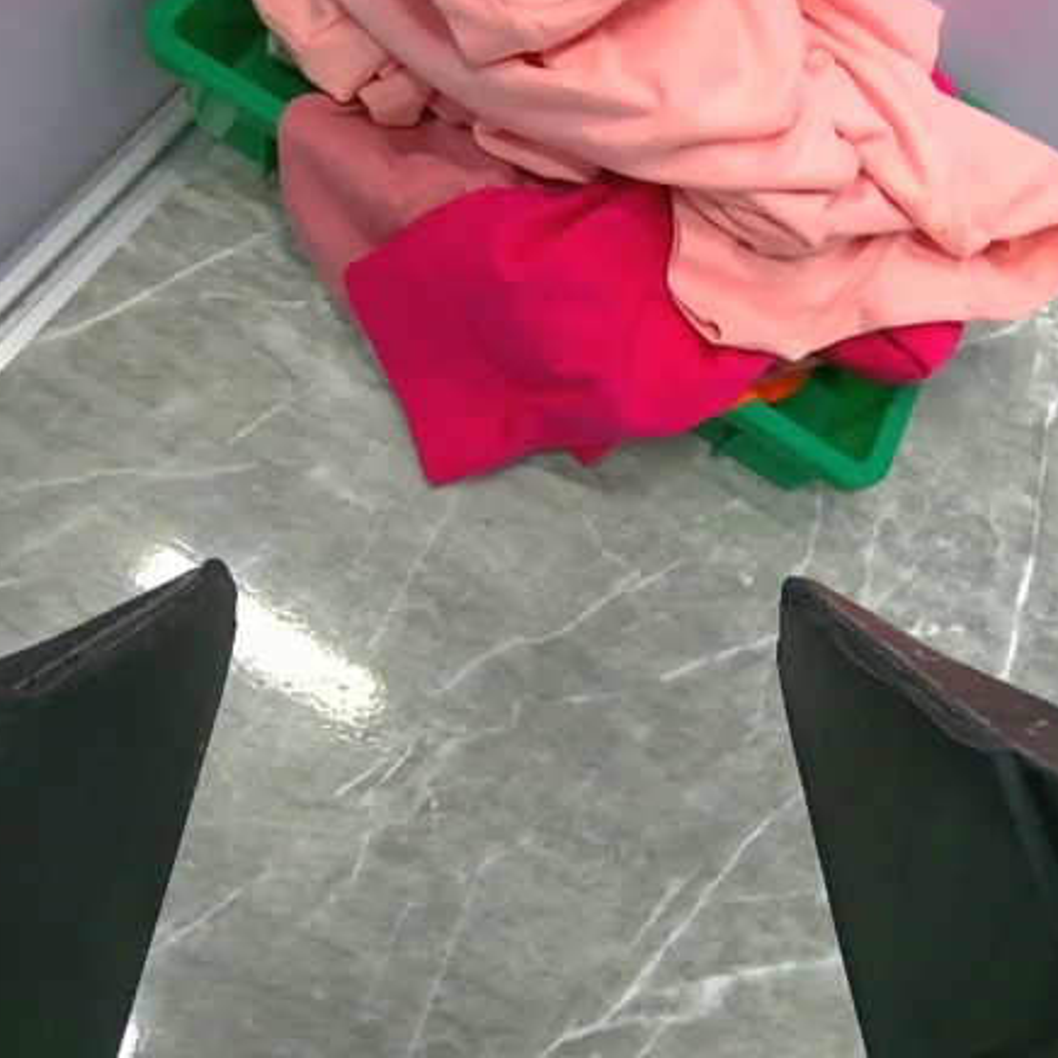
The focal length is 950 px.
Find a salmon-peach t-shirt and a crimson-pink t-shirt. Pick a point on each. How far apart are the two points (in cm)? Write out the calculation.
Salmon-peach t-shirt: at (736, 88), depth ≈ 34.2 cm
Crimson-pink t-shirt: at (544, 331), depth ≈ 37.6 cm
Difference across the image ≈ 10.8 cm
Depth difference = 37.6 − 34.2 = 3.4 cm
Distance = √(difference across the image² + depth difference²) = √(10.8² + 3.4²) = 11.3 cm
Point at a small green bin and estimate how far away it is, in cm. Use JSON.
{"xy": [838, 433], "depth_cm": 45.7}
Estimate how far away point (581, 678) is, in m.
0.420
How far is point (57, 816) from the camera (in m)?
0.096
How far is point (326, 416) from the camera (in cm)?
42.4
